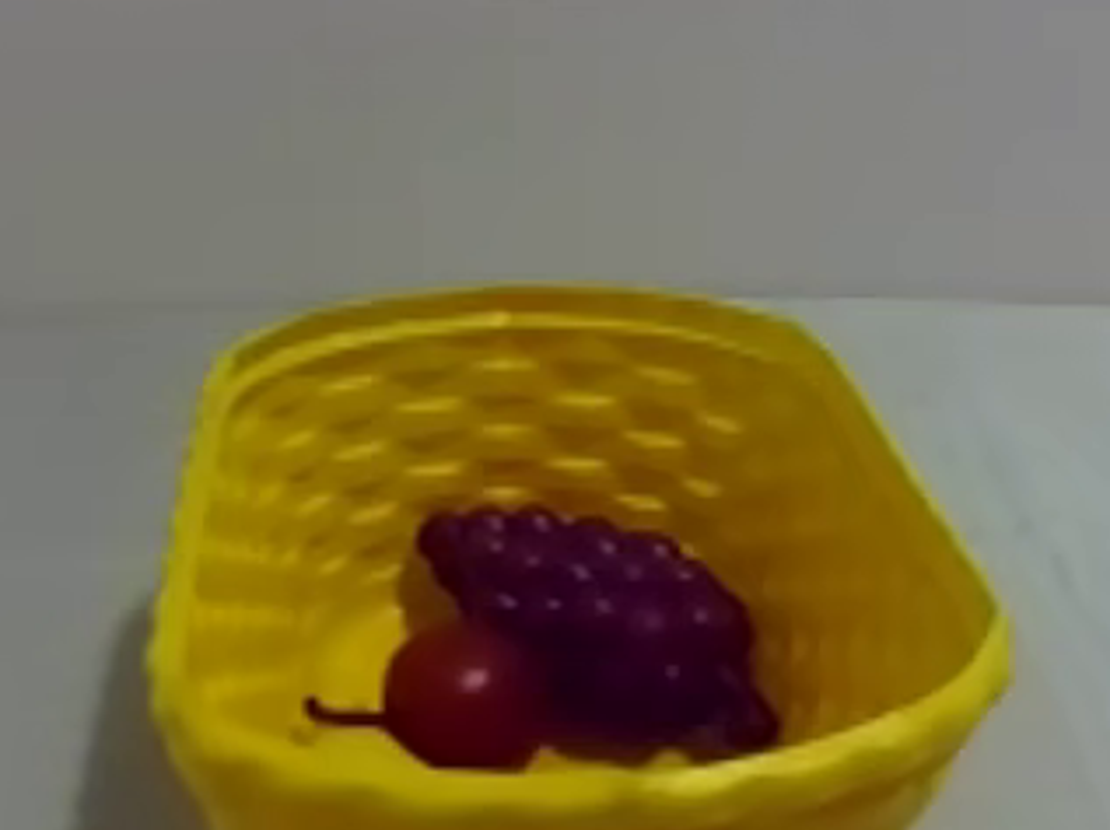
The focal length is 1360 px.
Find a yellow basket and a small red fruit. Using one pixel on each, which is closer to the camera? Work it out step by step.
Yellow basket: pixel (656, 411), depth: about 44.2 cm
Small red fruit: pixel (460, 716), depth: about 37.8 cm
Comparison: 37.8 < 44.2
Closer: small red fruit
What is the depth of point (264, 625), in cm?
40.2
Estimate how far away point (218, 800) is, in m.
0.27
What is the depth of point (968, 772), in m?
0.41
